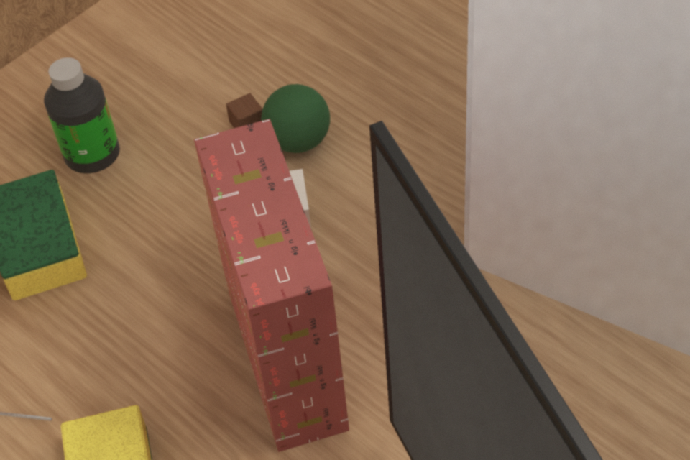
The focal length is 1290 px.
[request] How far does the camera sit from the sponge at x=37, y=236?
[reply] Approximately 1.17 metres.
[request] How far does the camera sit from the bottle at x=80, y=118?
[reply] Approximately 1.21 metres.
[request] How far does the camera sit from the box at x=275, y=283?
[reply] Approximately 0.91 metres.
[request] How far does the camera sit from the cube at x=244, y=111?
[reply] Approximately 1.27 metres.
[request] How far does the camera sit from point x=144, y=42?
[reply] Approximately 1.38 metres.
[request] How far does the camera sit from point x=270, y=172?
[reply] Approximately 0.98 metres.
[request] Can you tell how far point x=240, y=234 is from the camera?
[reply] Approximately 0.94 metres.
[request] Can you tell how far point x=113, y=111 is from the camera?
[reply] It's about 1.32 metres away.
